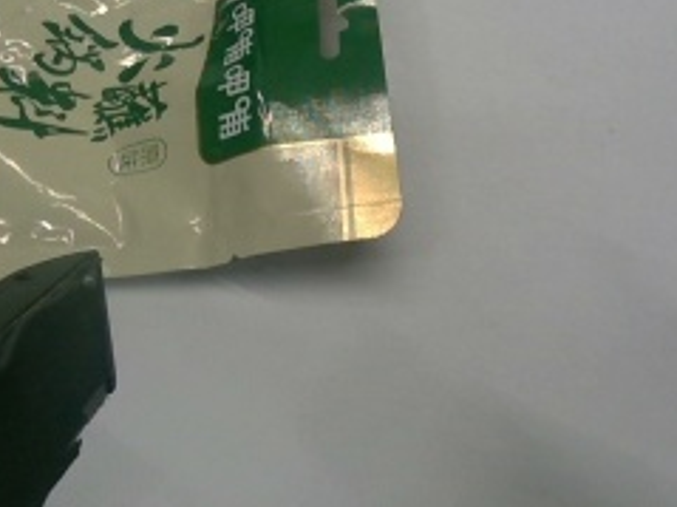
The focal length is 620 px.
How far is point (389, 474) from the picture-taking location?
13.4 cm

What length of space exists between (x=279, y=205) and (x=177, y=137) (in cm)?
4.1

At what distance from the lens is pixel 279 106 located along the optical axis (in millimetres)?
153

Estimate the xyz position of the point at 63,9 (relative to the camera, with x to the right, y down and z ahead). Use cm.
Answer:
(-8.4, -7.5, 18.8)

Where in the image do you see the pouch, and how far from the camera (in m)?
[86,109], 0.175 m

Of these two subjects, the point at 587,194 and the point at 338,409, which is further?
the point at 587,194

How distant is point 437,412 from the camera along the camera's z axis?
5.49 inches

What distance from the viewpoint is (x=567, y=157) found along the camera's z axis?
0.17 meters

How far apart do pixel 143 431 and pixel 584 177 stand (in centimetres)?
13.0

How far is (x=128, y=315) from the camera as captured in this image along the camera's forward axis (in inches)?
6.10

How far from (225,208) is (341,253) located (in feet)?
0.10

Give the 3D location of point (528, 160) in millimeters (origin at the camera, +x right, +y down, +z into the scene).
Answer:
(54, -26, 171)

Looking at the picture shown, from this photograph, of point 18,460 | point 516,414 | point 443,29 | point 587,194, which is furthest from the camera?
point 443,29

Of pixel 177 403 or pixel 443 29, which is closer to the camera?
pixel 177 403

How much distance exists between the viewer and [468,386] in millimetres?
142

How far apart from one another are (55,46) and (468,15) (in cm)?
12.9

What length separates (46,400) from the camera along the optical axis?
2.89 inches

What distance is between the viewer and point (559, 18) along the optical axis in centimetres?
19.7
